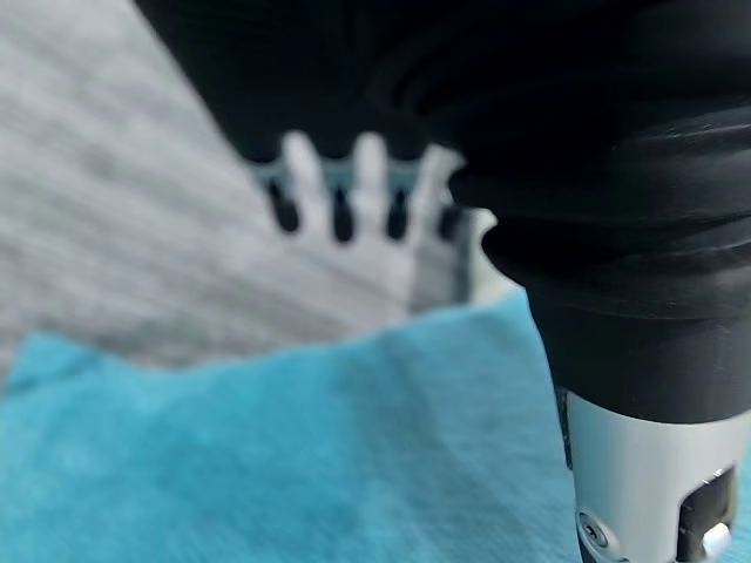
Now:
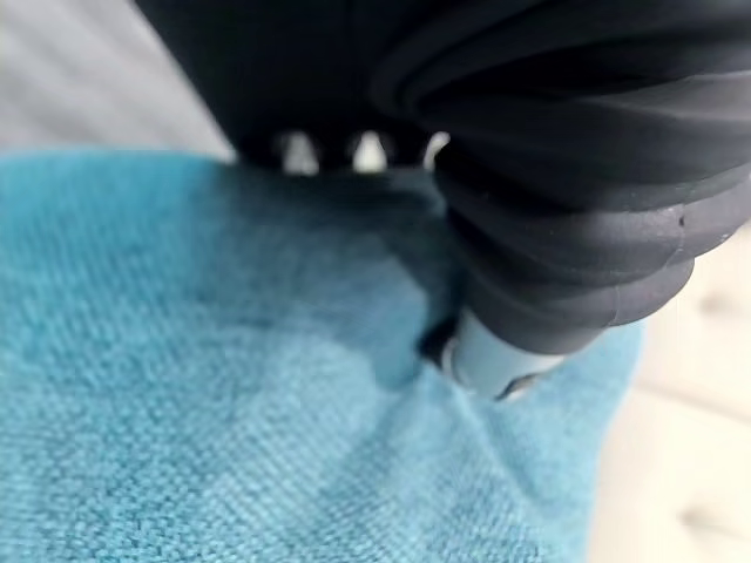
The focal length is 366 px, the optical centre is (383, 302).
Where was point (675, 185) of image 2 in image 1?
moved
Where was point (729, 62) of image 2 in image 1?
moved
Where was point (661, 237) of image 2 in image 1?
moved
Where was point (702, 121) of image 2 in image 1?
out of view
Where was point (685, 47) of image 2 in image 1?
on the gripper
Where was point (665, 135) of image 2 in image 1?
moved
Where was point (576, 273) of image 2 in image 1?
moved
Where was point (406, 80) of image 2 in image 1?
on the gripper
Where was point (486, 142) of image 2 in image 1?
on the gripper
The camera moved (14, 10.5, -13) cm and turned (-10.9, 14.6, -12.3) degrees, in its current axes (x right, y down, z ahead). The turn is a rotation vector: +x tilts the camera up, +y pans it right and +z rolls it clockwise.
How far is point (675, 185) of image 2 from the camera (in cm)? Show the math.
Match in image 1: it moved, so can't triangulate
Estimated depth ~ 6.2 cm
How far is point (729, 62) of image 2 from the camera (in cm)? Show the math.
Match in image 1: it moved, so can't triangulate
Estimated depth ~ 4.8 cm
